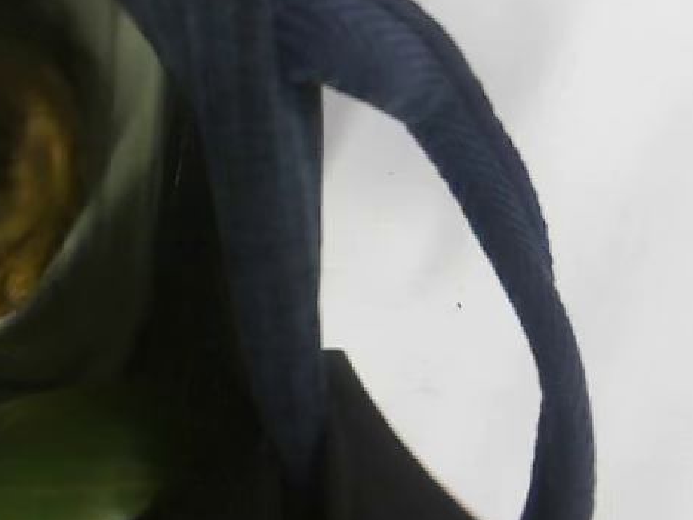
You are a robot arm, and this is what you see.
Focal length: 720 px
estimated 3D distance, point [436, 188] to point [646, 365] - 120 mm.
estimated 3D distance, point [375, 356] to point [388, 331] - 11 mm.
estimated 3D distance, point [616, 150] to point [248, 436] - 249 mm.
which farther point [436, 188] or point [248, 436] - Point [436, 188].
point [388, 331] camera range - 290 mm.
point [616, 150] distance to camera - 297 mm.
